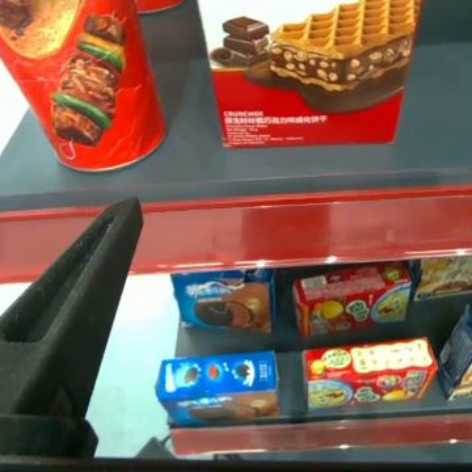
Input: Between the wafer box seen at (310, 58) and the orange box seen at (383, 371), which is nearer the lens?
Output: wafer box
Input: How long is the orange box seen at (383, 371), as best you can tell in m? Number only.
Output: 0.144
